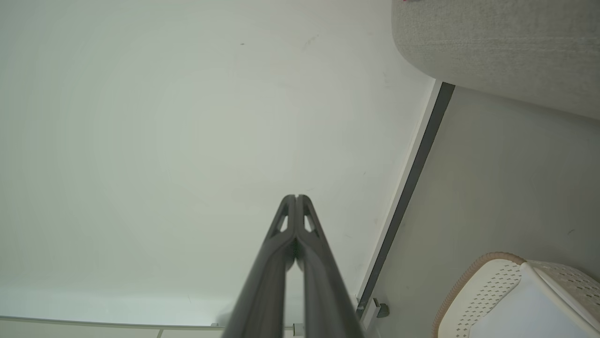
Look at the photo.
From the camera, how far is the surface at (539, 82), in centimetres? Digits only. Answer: 17.7
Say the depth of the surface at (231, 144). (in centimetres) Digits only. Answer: 68.3
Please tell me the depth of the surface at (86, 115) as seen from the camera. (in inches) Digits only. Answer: 23.8
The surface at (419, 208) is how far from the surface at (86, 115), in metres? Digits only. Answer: 1.041
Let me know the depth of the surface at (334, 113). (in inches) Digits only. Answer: 25.9
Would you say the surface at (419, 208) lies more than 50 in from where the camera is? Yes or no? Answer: no
